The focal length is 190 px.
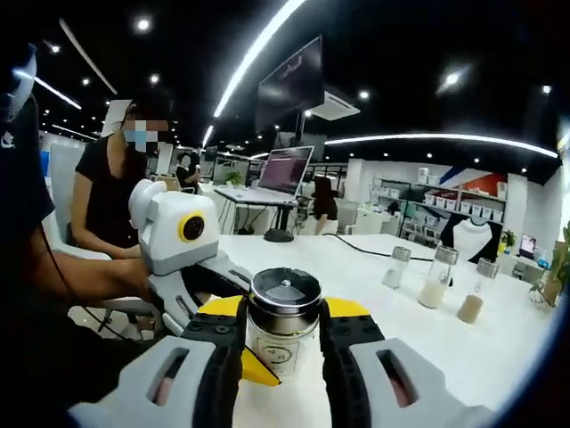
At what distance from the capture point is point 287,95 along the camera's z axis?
0.724 m

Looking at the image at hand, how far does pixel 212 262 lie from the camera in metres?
0.178

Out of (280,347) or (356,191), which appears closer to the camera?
(280,347)

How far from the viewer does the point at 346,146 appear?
5395mm

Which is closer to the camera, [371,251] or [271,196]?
[371,251]

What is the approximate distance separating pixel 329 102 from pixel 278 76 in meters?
2.362

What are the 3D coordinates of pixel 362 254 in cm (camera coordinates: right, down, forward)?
(26.4, 13.6, 57.9)

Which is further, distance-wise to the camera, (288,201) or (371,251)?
(288,201)

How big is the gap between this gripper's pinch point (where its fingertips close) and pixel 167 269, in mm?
110

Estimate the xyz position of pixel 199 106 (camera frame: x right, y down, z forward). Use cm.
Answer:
(-213.8, -276.6, 394.6)

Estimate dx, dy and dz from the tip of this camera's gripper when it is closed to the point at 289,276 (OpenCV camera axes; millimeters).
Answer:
(-7, -17, -16)

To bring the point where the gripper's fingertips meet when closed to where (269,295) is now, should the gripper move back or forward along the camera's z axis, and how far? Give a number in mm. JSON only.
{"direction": "back", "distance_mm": 34}

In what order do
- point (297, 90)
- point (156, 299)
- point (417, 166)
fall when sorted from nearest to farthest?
point (156, 299) → point (297, 90) → point (417, 166)

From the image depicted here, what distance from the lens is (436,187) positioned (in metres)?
3.715

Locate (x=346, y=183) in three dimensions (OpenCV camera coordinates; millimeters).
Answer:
(1940, -942, 5520)

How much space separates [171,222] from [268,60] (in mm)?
3099

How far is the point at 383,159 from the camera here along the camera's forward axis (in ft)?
16.572

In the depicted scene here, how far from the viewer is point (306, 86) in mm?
605

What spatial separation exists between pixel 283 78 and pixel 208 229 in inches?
34.73

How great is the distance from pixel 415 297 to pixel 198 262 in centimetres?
41.2

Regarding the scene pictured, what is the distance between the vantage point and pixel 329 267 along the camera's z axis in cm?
44.4

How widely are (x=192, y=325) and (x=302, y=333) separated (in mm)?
61

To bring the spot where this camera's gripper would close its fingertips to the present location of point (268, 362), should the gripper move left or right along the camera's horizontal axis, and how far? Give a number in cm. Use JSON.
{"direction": "left", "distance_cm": 2.1}

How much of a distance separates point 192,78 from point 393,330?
165.66 inches

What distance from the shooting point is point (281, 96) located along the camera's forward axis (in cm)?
76.5

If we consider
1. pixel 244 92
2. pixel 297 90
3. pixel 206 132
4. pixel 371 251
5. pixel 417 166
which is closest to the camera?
pixel 371 251

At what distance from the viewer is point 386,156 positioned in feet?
16.015
